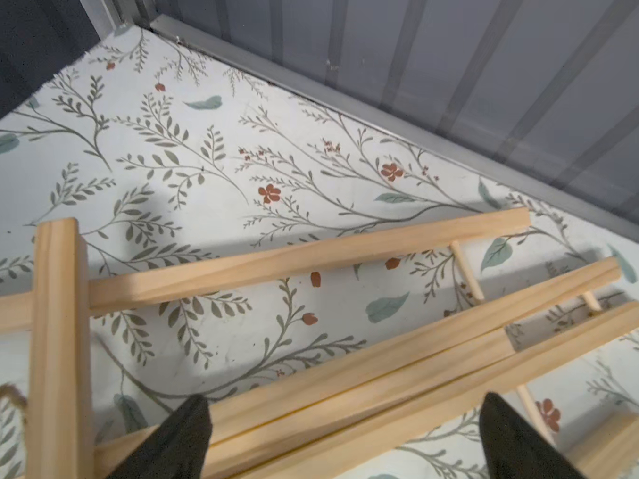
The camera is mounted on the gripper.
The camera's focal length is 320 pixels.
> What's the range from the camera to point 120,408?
16.6 cm.
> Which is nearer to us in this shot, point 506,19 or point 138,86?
Point 506,19.
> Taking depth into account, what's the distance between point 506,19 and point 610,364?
21.6 cm.
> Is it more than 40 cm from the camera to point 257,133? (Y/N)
N.
